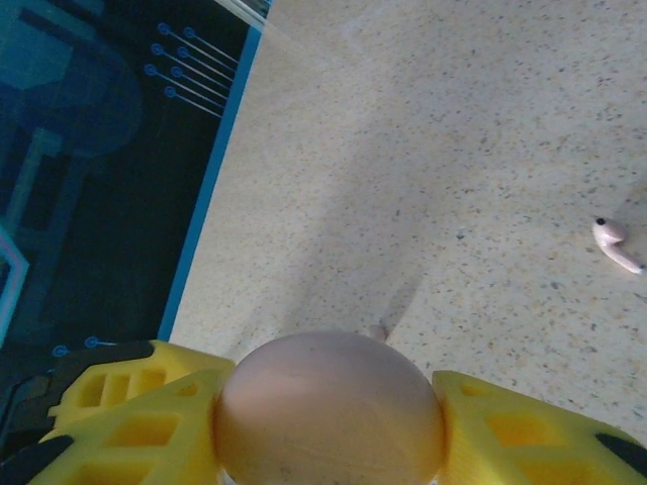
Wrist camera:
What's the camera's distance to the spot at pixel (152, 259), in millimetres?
Approx. 672 mm.
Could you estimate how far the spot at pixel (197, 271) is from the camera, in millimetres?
Approx. 601 mm.
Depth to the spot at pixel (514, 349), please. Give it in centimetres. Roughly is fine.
Approx. 23 cm.
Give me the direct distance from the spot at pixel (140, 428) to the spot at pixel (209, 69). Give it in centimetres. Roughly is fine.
Approx. 75 cm.
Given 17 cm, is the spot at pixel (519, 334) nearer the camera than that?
Nope.
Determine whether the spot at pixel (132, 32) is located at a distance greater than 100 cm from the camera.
Nope.
